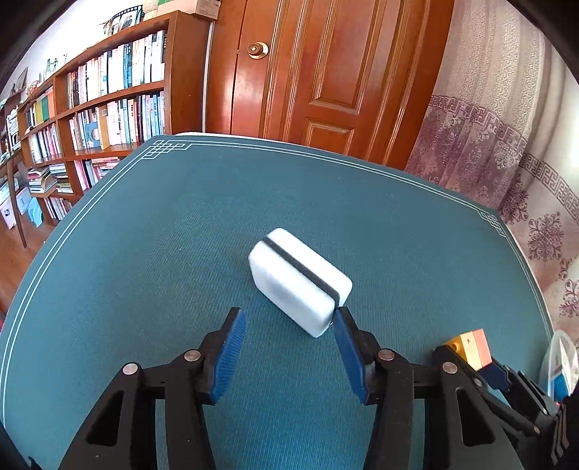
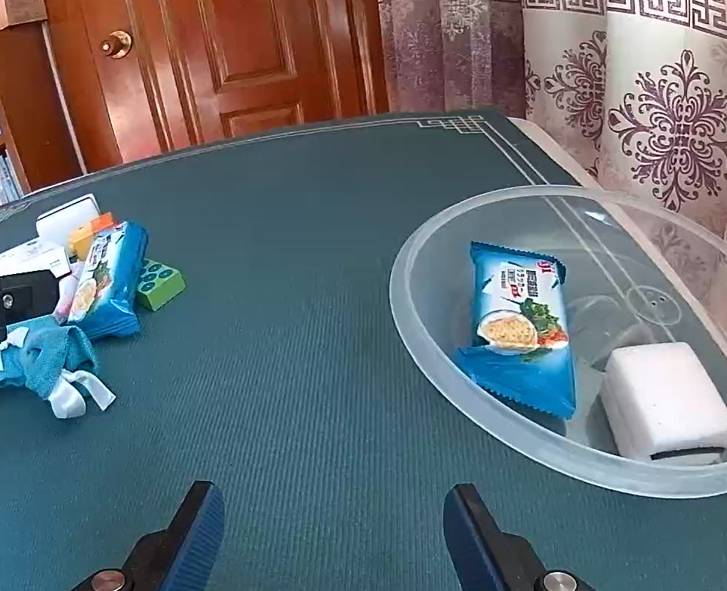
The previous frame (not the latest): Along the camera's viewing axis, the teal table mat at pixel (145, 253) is 16.6 centimeters out.
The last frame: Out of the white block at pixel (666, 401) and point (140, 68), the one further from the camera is point (140, 68).
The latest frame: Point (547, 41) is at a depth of 45.1 centimeters.
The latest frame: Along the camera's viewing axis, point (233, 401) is 21.1 centimeters out.
